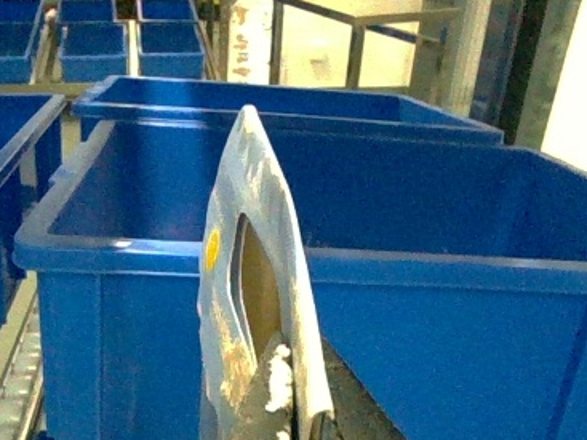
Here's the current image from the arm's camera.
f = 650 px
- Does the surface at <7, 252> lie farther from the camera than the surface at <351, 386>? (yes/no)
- yes
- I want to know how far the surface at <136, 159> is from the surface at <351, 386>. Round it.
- Around 0.61 meters, point to point.
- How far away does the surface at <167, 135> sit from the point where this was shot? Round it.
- Around 0.67 meters.
